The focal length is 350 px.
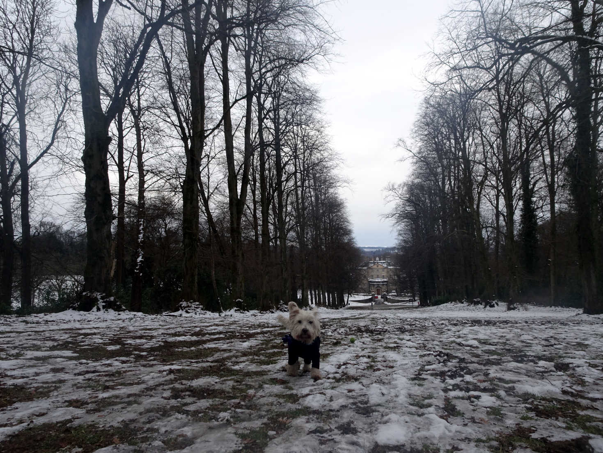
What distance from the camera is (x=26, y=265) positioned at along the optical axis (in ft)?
55.2

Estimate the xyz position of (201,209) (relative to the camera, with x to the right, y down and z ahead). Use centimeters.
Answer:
(-710, -124, 2511)

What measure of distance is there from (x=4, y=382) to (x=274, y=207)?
24.9m

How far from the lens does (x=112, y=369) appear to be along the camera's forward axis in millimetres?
4125

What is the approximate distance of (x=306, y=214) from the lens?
33.2m

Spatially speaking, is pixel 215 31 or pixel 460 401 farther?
pixel 215 31

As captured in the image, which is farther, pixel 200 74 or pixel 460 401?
pixel 200 74

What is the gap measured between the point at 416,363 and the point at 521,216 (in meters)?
27.4

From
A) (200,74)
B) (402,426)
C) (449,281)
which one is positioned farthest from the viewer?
(449,281)

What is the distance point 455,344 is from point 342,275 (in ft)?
134

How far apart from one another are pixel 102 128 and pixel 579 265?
16610 millimetres

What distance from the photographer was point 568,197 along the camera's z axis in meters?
18.1

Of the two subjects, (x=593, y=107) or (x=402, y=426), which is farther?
(x=593, y=107)

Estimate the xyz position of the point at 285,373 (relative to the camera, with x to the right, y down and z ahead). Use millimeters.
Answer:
(-191, 1744, 4223)

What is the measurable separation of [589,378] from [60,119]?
20.6 meters

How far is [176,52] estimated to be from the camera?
17.0 m

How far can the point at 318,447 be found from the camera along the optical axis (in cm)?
216

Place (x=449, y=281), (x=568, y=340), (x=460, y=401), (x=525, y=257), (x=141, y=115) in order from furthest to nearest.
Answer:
(x=449, y=281), (x=525, y=257), (x=141, y=115), (x=568, y=340), (x=460, y=401)

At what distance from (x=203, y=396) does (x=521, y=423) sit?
256 centimetres

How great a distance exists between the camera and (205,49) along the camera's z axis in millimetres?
13758

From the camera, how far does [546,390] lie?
131 inches

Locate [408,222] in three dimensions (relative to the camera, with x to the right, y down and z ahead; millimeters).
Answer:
(12444, -455, 41312)

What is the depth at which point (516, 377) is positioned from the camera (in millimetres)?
3846
